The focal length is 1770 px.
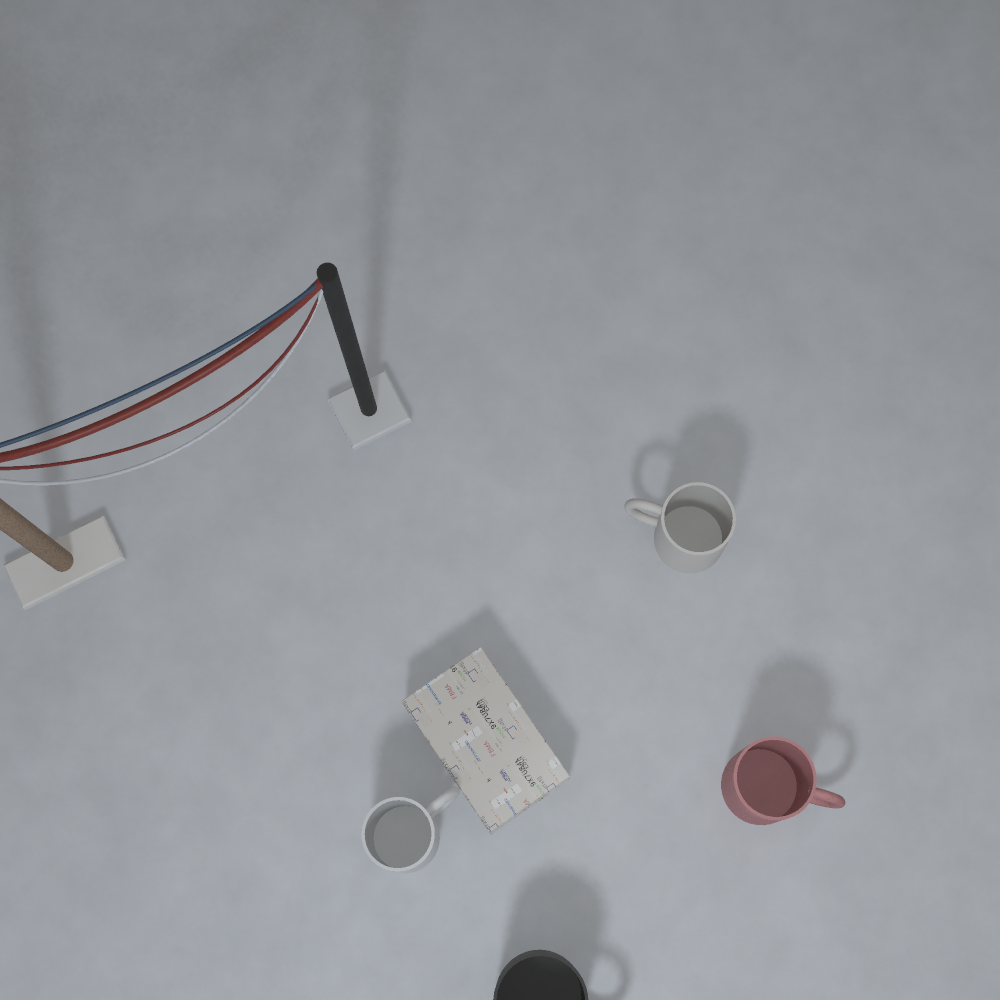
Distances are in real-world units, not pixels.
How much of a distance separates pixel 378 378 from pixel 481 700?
1.175ft

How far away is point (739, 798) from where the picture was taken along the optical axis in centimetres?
164.0

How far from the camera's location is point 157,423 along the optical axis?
6.029 ft

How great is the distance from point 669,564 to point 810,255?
370 millimetres

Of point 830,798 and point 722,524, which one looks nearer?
point 830,798

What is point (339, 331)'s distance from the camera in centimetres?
155.3

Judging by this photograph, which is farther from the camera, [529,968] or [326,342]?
[326,342]

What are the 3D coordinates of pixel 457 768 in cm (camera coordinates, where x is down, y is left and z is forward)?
(25.8, 4.1, 169.7)

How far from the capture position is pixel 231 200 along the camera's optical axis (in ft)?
6.208

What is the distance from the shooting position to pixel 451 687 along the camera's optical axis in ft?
5.625

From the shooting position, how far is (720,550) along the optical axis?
5.636ft

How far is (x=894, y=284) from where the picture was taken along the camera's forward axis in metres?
1.862

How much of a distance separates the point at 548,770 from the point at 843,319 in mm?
571

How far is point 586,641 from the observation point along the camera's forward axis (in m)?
1.781

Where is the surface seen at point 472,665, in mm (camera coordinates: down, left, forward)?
(161, 27, 1719)

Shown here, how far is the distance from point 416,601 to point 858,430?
19.26 inches

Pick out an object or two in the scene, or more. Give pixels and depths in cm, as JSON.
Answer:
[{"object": "mug", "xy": [773, 782], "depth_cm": 174.4}]
